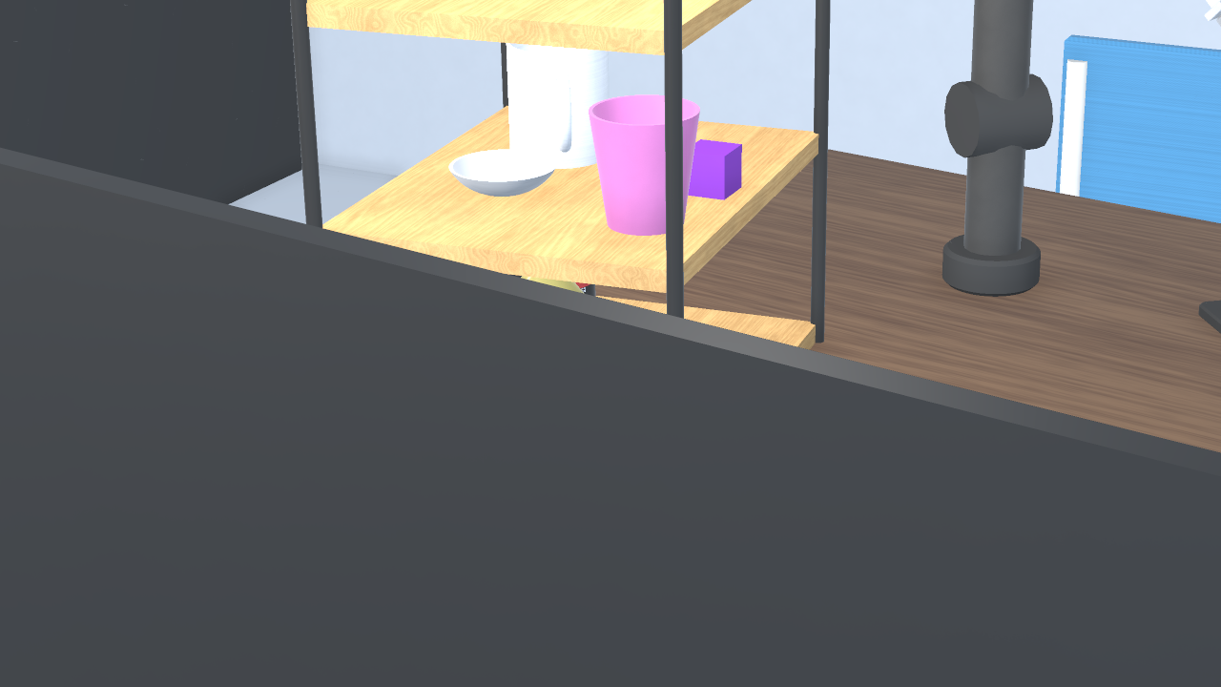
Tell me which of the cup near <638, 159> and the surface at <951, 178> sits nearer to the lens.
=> the cup near <638, 159>
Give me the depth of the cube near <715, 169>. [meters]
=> 1.75 meters
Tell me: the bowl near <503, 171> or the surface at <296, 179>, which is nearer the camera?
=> the bowl near <503, 171>
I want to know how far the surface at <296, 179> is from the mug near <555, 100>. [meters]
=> 3.58 meters
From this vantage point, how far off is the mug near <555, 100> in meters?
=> 1.82 meters
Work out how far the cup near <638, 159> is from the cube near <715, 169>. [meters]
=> 0.12 meters
